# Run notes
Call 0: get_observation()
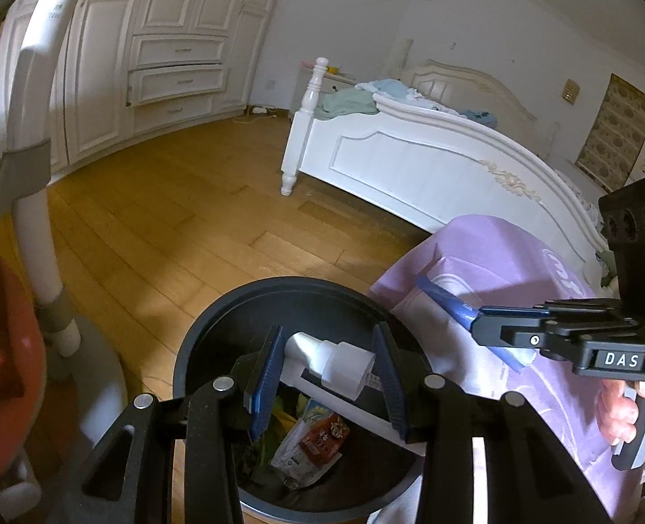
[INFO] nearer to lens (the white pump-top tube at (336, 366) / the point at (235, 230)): the white pump-top tube at (336, 366)
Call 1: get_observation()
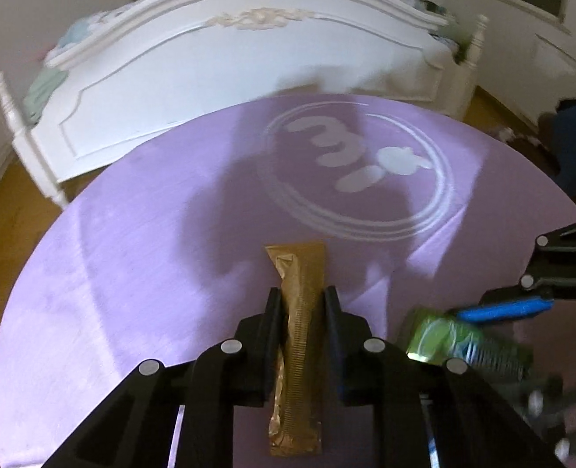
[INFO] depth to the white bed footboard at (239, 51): 64.5 centimetres
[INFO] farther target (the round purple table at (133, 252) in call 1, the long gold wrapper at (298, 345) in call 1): the round purple table
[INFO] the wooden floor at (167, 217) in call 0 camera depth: 94.4 centimetres
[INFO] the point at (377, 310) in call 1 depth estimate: 12.2 centimetres
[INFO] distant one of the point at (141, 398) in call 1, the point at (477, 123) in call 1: the point at (477, 123) in call 1
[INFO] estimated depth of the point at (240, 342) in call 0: 30.6 centimetres
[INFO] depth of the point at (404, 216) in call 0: 116.4 centimetres
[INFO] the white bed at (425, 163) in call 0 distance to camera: 98.8 centimetres
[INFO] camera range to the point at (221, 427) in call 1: 4.7 centimetres
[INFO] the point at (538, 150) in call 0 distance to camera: 198.0 centimetres
